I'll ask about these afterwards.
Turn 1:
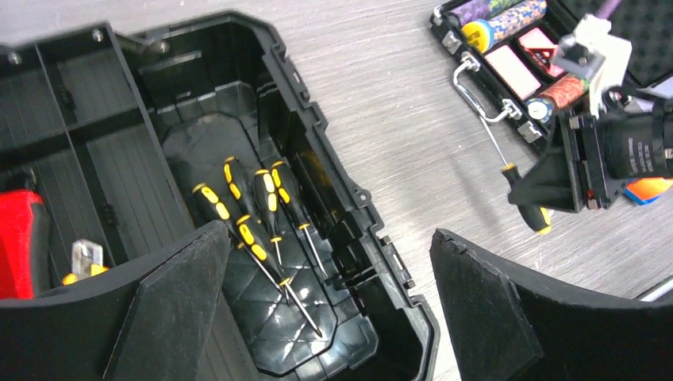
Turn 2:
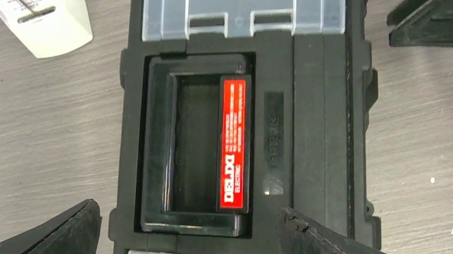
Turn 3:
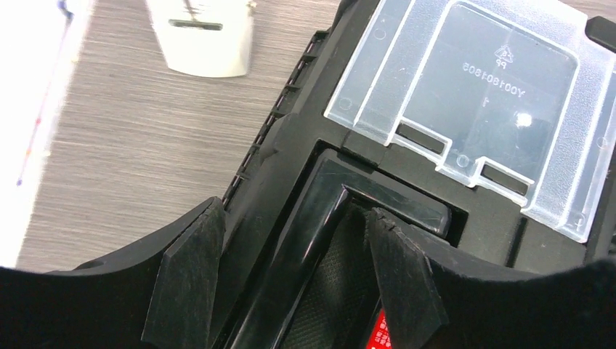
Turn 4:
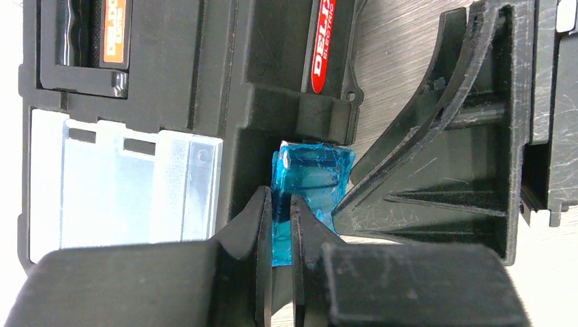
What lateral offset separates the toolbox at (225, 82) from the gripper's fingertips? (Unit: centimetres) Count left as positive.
+2.5
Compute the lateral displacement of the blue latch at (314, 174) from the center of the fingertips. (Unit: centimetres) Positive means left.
-1.7
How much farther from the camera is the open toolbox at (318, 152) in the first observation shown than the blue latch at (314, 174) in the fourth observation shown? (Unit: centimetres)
19.0
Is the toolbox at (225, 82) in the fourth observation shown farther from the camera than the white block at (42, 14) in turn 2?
No
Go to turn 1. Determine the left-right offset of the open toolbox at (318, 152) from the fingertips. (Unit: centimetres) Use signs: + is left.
+1.4
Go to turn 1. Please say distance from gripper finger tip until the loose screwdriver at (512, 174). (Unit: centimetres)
32.6
